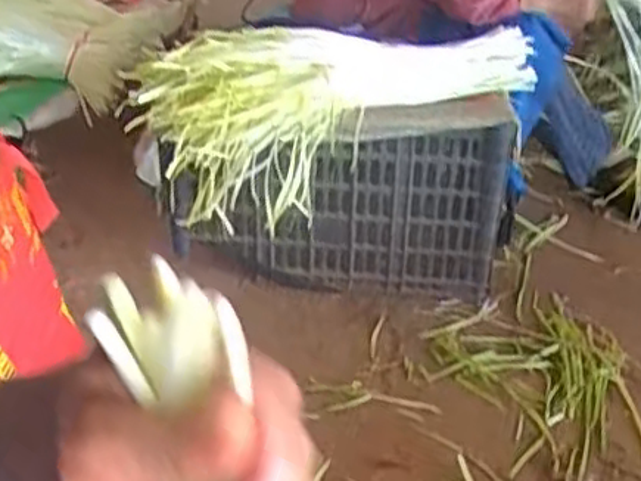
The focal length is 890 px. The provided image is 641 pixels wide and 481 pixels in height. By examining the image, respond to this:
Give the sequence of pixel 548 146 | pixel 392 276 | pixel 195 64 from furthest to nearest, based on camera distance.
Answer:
pixel 548 146
pixel 392 276
pixel 195 64

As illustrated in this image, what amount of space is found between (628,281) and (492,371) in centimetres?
35.1

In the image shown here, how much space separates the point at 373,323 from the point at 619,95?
738 mm

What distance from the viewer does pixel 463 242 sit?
4.276ft

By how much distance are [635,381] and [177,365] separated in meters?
1.064

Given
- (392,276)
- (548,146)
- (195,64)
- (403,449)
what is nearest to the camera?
(403,449)

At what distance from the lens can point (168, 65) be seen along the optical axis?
1.230 m

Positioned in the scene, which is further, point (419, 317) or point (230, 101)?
point (419, 317)

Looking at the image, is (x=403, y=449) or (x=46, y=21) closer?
(x=403, y=449)

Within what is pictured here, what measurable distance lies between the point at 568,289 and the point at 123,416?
1.293 metres

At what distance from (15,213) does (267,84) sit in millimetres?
398

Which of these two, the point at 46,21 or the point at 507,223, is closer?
the point at 507,223

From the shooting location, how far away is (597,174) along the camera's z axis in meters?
1.573

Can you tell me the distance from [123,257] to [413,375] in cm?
57.4

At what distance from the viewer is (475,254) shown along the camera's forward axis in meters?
1.309

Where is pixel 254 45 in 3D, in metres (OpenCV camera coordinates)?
(-0.090, -0.264, 1.201)

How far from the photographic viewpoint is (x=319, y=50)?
134.8cm

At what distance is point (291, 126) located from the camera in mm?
1169

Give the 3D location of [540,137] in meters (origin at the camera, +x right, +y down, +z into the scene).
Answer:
(0.384, -0.179, 1.538)

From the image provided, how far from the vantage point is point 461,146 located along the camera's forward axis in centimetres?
123.0

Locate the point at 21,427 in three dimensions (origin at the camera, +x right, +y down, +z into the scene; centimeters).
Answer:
(-8.9, 5.6, 26.7)

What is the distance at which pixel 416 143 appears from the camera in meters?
1.233

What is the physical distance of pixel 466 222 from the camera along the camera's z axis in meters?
1.292
